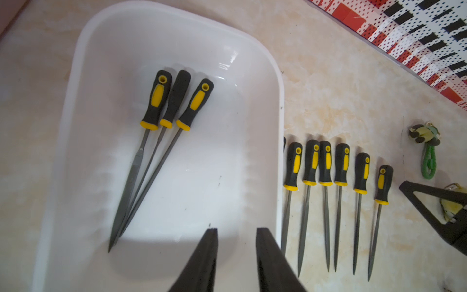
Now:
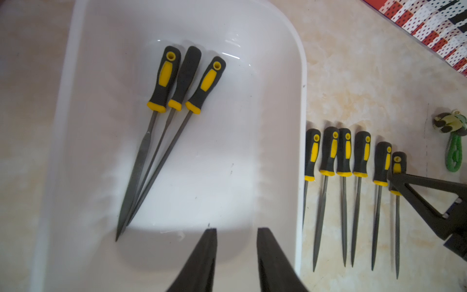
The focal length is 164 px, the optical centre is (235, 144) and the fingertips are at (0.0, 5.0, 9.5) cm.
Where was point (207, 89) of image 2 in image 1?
[196, 108]
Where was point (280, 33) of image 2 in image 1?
[260, 60]
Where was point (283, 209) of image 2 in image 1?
[265, 218]
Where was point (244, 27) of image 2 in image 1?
[228, 54]
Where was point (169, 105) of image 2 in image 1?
[161, 123]
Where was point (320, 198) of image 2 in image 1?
[303, 207]
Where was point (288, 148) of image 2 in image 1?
[269, 162]
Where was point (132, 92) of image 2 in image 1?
[126, 111]
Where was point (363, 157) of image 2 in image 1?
[343, 167]
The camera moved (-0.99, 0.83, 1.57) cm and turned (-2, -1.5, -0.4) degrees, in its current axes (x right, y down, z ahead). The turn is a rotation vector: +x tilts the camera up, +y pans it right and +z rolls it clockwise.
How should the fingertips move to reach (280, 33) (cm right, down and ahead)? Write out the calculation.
Match in image 1: (260, 60)
Lens distortion: small
With the camera's turn undone = (260, 60) rotated by (2, 1.5, 0.4) degrees = (266, 52)
Disparity in y = 52 - 33 = 19 px
Pixels from centre = 52 - 144 = -92 px
Depth = (focal length * move down - pixels from centre * move ahead) / disparity = (164 * 0.83 - (-92) * 1.57) / 19 = (136.12 - (-144.44)) / 19 = 280.56 / 19 = 14.8 cm
Right of the camera ~ 4.0 cm
Down from the camera ~ -9.4 cm
Offset = (right, down, depth) - fingertips = (4.0, -9.4, 14.8) - (0.0, 5.0, 9.5) = (4.0, -14.4, 5.3) cm
Would the fingertips close on that exact spot? no
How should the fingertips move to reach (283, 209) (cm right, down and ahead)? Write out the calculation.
Match in image 1: (265, 218)
Lens distortion: small
With the camera's turn undone = (265, 218) rotated by (2, 1.5, 0.4) degrees = (268, 212)
Disparity in x = 268 - 283 = -15 px
Pixels from centre = 268 - 235 = 33 px
Depth = (focal length * move right - pixels from centre * move ahead) / disparity = (164 * (-0.99) - 33 * 1.57) / (-15) = (-162.36 - 51.81) / (-15) = -214.17 / (-15) = 14.3 cm
Right of the camera ~ 4.2 cm
Down from the camera ~ 5.3 cm
Offset = (right, down, depth) - fingertips = (4.2, 5.3, 14.3) - (0.0, 5.0, 9.5) = (4.2, 0.3, 4.8) cm
Would the fingertips close on that exact spot? no
